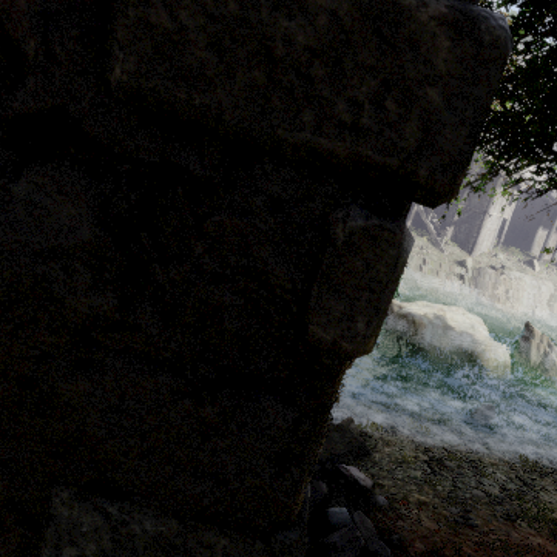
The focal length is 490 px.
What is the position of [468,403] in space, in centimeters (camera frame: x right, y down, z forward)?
(688, 454, 1707)

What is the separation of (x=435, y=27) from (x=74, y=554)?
1529 mm

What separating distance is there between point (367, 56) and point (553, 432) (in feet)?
60.5

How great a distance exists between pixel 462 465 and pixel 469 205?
32.1 meters

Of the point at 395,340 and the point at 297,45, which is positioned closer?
the point at 297,45

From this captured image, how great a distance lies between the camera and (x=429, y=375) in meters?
19.2

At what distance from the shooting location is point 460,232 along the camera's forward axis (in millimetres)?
39751

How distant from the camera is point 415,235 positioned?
40.0 meters

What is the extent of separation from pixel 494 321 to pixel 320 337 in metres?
31.2

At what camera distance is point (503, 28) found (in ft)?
2.98

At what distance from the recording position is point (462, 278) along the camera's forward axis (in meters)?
35.2

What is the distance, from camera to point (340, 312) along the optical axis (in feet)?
3.53

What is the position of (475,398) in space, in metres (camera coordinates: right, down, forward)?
(7.50, 4.57, 17.87)

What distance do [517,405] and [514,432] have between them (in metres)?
3.99

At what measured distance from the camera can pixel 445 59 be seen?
36.4 inches

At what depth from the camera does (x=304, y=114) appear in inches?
38.5

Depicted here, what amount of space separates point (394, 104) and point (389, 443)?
467 inches

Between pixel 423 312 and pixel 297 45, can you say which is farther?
pixel 423 312

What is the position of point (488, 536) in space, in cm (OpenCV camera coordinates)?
(361, 444, 790)

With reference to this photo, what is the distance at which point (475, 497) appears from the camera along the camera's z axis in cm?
943
